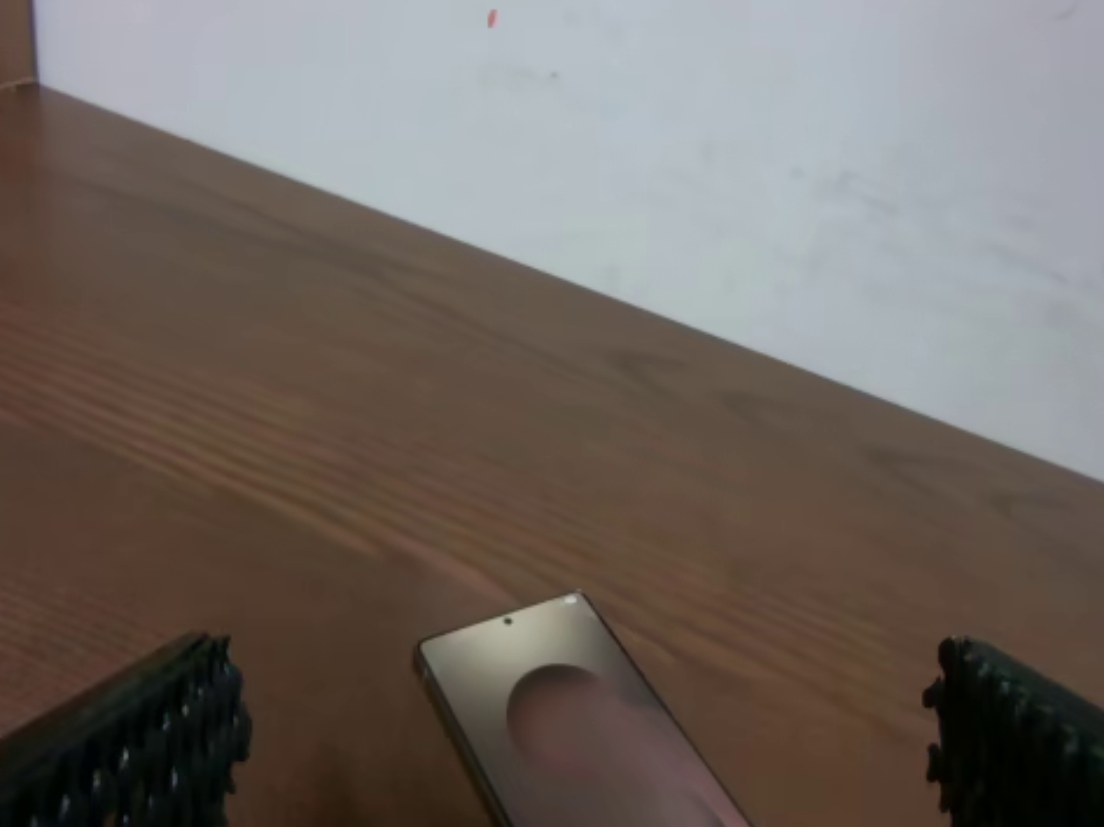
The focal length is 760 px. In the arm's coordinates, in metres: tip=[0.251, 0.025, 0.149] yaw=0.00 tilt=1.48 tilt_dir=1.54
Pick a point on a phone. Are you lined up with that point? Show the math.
Phone: at (582, 758)
Spot straight below the gripper: below the image
Gap right in the image ~ 0.043 m
Gap up in the image ~ 0.096 m
Image right, in the arm's axes = (cos(yaw), sin(yaw)) = (cos(0.00), sin(0.00)) = (1.000, 0.000)
Image up, in the arm's axes = (-sin(yaw), cos(yaw)) = (0.000, 1.000)
Move = gap right * image right + gap up * image up = 0.043 * (1.000, 0.000) + 0.096 * (0.000, 1.000) = (0.043, 0.096) m
New position = tip + move = (0.251, 0.025) + (0.043, 0.096) = (0.294, 0.121) m
Distance to move = sqrt(0.043**2 + 0.096**2) = 0.105 m
Lined up (within 0.02 m)? 0.105 >= 0.02, so no
